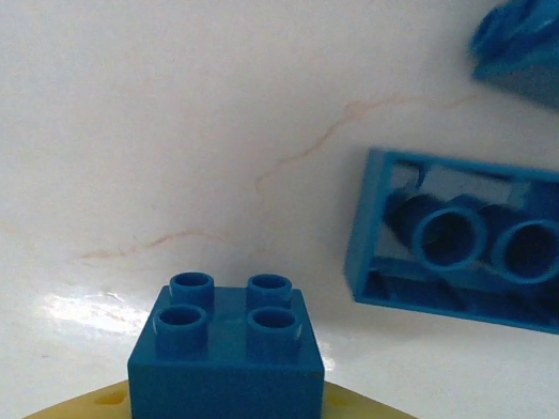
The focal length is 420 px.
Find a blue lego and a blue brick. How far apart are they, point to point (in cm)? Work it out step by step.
Blue lego: at (226, 369), depth ≈ 6.7 cm
Blue brick: at (517, 42), depth ≈ 7.5 cm
Difference in the image plane ≈ 7.7 cm
Depth difference = 7.5 - 6.7 = 0.8 cm
Total distance = √(difference in the image plane² + depth difference²) = √(7.7² + 0.8²) = 7.7 cm
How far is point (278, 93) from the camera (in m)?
0.101
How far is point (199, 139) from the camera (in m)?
0.106
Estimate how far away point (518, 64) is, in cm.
7.3
